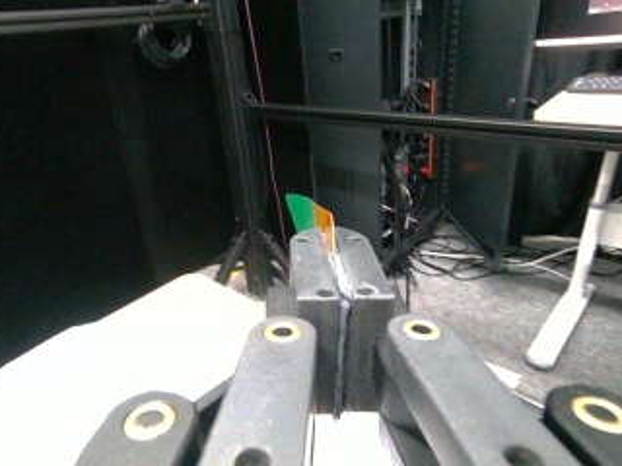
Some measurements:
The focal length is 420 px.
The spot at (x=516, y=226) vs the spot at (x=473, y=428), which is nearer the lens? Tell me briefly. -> The spot at (x=473, y=428) sits closer.
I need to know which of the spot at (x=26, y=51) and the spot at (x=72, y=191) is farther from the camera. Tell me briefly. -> That's the spot at (x=72, y=191).
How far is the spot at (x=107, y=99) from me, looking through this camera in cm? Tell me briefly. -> 112.5 cm.
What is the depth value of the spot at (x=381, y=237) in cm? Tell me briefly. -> That's 162.3 cm.
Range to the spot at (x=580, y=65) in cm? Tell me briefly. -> About 157.1 cm from the camera.
